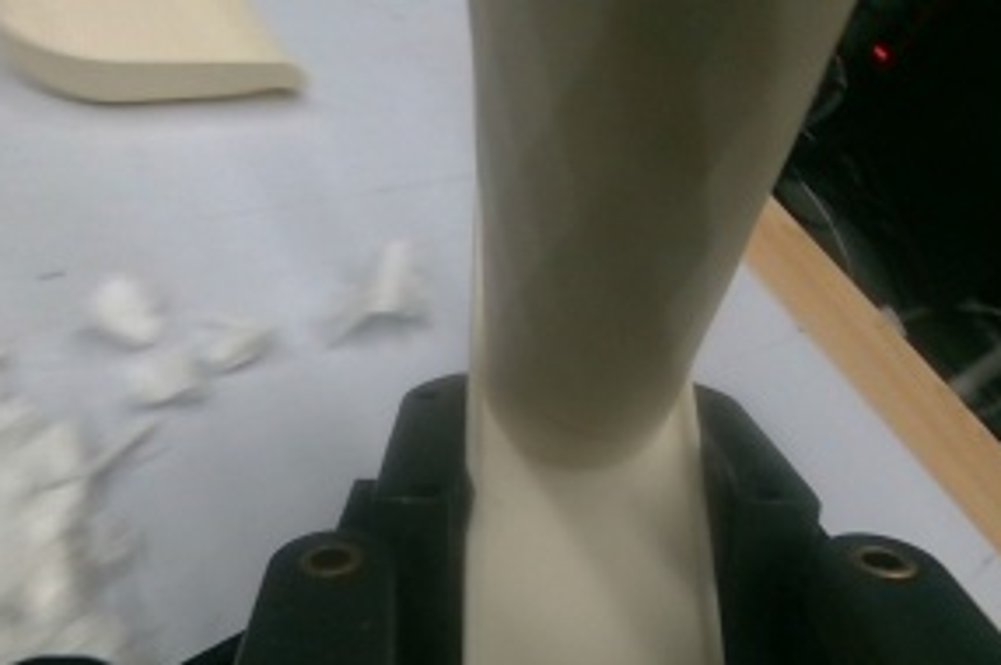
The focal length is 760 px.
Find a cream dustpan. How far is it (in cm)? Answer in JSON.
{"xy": [166, 43], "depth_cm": 29.2}
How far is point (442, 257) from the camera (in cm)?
28.5
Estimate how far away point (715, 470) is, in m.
0.088
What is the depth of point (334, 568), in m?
0.075
